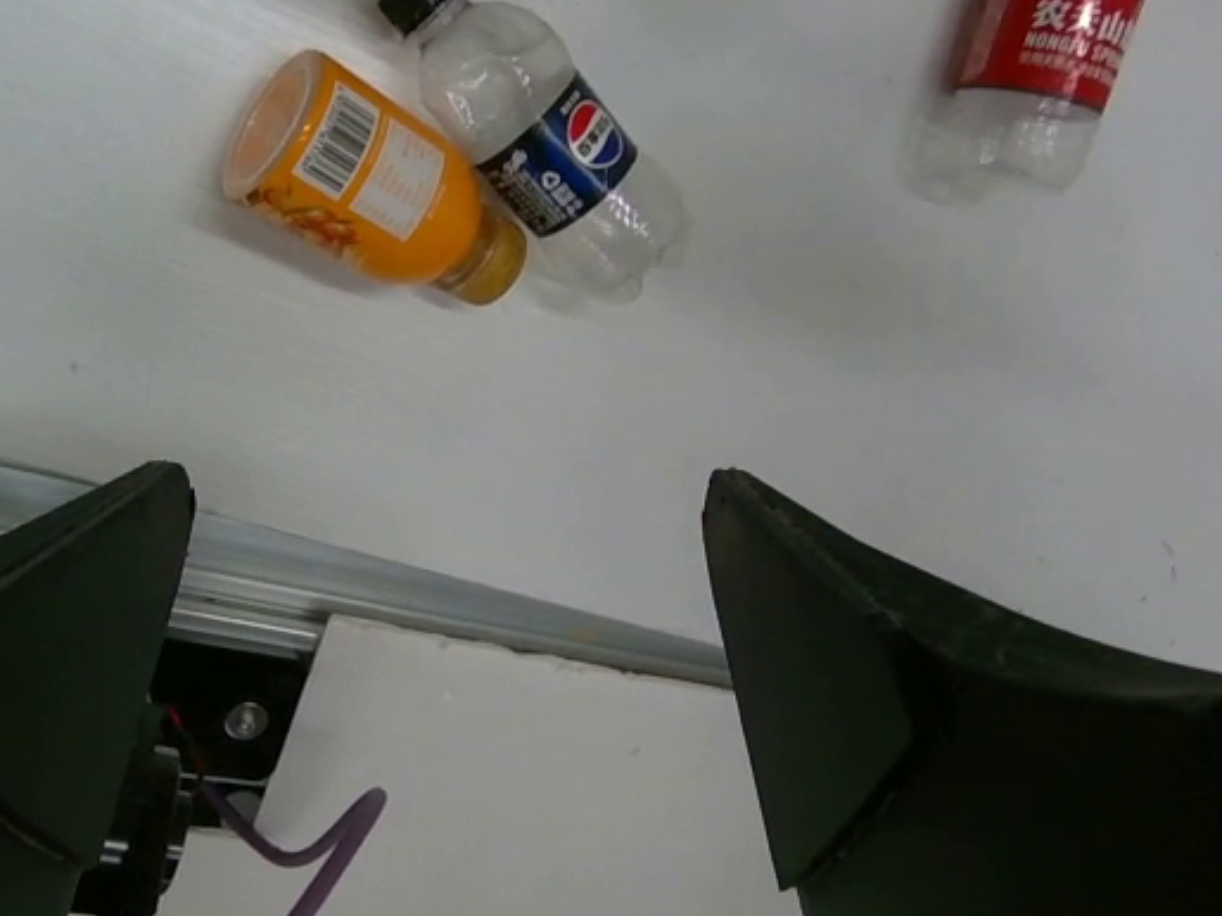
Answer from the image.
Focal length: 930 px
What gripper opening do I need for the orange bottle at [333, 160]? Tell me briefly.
2.3 in wide.
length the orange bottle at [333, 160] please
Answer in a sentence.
It's 4.8 in long.
